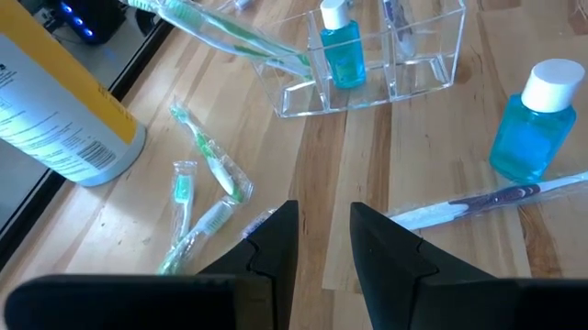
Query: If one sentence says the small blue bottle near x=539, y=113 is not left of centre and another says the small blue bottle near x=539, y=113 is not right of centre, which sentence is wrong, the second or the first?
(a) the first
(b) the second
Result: (b)
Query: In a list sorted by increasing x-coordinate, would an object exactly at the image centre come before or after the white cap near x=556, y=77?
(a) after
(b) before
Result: (b)
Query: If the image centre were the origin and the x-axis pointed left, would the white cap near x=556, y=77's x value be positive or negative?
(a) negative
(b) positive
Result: (a)
